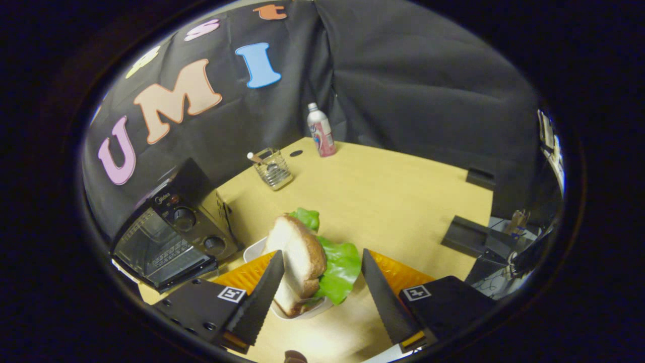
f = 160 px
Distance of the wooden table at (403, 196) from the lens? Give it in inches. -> Approximately 11.2 inches
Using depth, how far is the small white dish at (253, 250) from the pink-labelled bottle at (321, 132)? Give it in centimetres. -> Approximately 40.7 centimetres
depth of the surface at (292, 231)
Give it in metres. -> Approximately 0.139 metres
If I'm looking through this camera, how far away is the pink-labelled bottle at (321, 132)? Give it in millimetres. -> Approximately 474 millimetres
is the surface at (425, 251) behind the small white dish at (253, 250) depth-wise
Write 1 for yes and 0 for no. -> 0
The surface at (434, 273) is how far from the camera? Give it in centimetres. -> Approximately 15.3 centimetres
